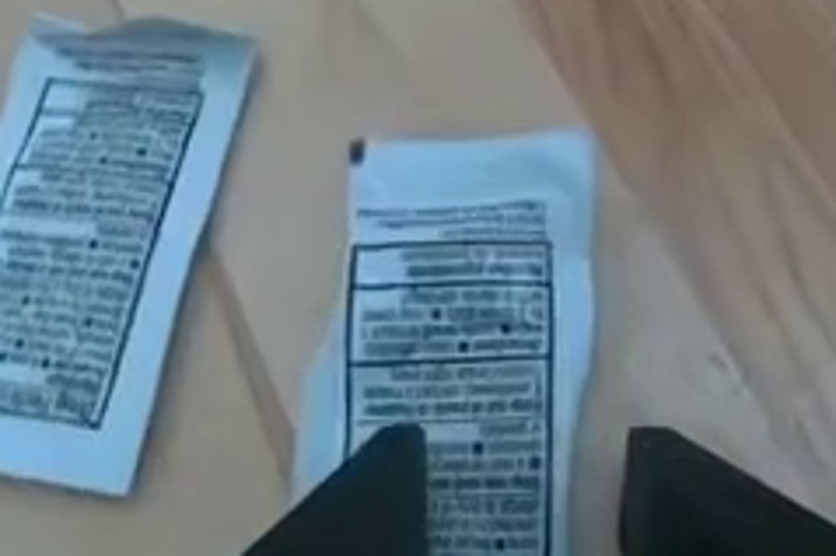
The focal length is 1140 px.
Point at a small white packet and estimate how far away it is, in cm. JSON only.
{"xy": [36, 372], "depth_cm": 9.7}
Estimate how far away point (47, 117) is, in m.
0.105
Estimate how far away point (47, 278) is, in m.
0.099
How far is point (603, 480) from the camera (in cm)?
8.7
